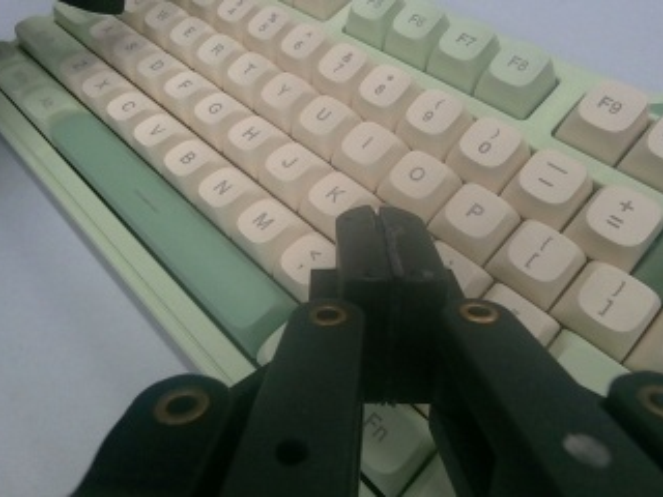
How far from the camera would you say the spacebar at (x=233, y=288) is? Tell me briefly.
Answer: The spacebar at (x=233, y=288) is at a depth of 11.9 centimeters.
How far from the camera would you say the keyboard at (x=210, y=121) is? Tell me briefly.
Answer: The keyboard at (x=210, y=121) is at a depth of 14.6 centimeters.
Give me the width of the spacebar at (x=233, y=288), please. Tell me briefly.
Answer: The spacebar at (x=233, y=288) is roughly 1.7 centimeters across.
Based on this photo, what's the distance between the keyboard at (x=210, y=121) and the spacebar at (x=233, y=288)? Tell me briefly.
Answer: Going straight from the keyboard at (x=210, y=121) to the spacebar at (x=233, y=288) covers 6.0 centimeters.
